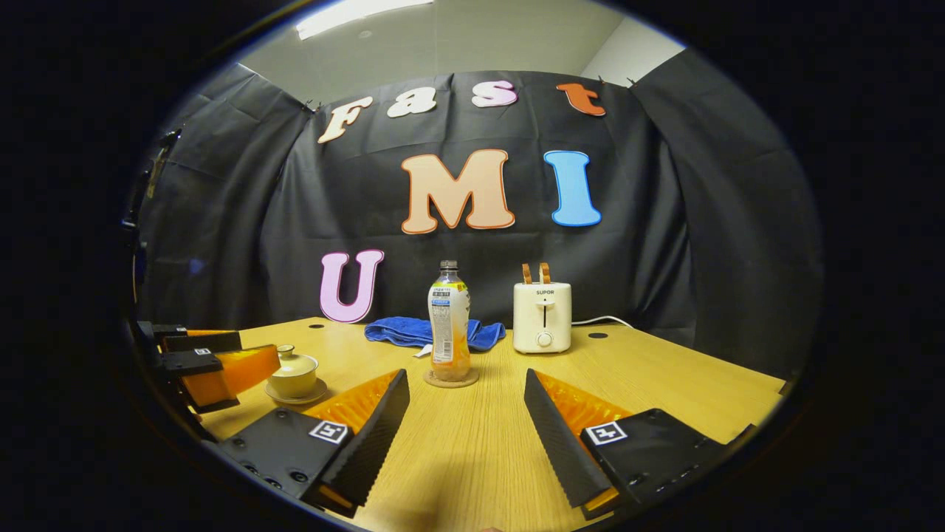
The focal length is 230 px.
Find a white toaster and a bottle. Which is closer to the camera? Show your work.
White toaster: at (540, 298), depth ~ 46.9 cm
Bottle: at (447, 300), depth ~ 34.5 cm
Compare the depths: 34.5 < 46.9
Closer: bottle
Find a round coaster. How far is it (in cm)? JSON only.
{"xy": [431, 379], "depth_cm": 36.6}
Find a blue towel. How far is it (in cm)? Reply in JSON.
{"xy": [404, 331], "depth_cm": 59.8}
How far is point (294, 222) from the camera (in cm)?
85.3
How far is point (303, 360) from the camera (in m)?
0.26
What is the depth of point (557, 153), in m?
0.69
